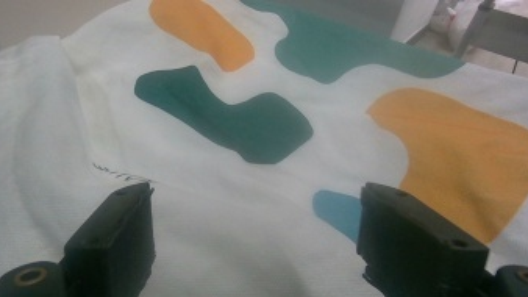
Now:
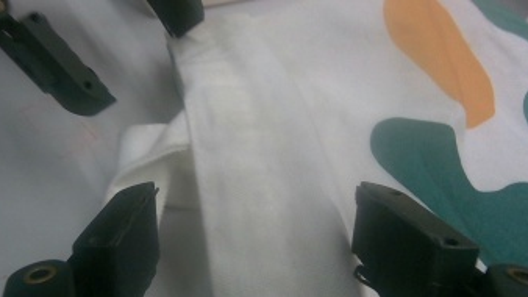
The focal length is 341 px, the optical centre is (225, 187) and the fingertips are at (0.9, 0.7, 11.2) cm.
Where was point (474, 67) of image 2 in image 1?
[233, 35]
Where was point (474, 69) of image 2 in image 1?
[234, 36]
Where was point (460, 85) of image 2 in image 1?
[219, 46]
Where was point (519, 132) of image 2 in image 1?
[270, 66]
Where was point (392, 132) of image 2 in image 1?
[151, 78]
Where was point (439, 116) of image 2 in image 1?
[189, 62]
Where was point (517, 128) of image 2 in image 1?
[269, 65]
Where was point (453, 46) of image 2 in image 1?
[213, 24]
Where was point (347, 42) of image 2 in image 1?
[127, 35]
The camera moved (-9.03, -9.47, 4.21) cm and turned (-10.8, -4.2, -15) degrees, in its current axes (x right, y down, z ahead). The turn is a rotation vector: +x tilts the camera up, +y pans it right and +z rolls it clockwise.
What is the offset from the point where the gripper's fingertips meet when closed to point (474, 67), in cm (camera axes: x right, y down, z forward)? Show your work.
Same point in image 1: (233, 35)
Lens distortion: small
With the camera's turn undone = (233, 35) rotated by (10.8, 4.2, 15) degrees = (313, -39)
Shift in x = 313 - 474 = -161 px
Pixels from centre = 313 - 225 = 88 px
Depth = (focal length * move right - pixels from centre * move ahead) / shift = (341 * (-9.03) - 88 * 4.21) / (-161) = (-3079.23 - 370.48) / (-161) = -3449.71 / (-161) = 21.4 cm
Right of the camera ≈ 15.8 cm
Down from the camera ≈ -7.6 cm
From the fingertips = (right, down, depth) - fingertips = (15.8, -7.6, 21.4) - (0.9, 0.7, 11.2) = (14.9, -8.3, 10.2) cm
Is that point where the fingertips would close? no
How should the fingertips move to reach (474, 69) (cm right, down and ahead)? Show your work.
Same point in image 1: (234, 36)
Lens distortion: small
With the camera's turn undone = (234, 36) rotated by (10.8, 4.2, 15) degrees = (314, -38)
Shift in x = 314 - 474 = -160 px
Pixels from centre = 314 - 225 = 89 px
Depth = (focal length * move right - pixels from centre * move ahead) / shift = (341 * (-9.03) - 89 * 4.21) / (-160) = (-3079.23 - 374.69) / (-160) = -3453.92 / (-160) = 21.6 cm
Right of the camera = (x - centre x) * depth / focal length = (474 - 225) * 21.6 / 341 = 15.8 cm
Down from the camera = (y - centre y) * depth / focal length = (69 - 187) * 21.6 / 341 = -7.5 cm
From the fingertips = (right, down, depth) - fingertips = (15.8, -7.5, 21.6) - (0.9, 0.7, 11.2) = (14.9, -8.2, 10.4) cm
Is that point where the fingertips would close? no
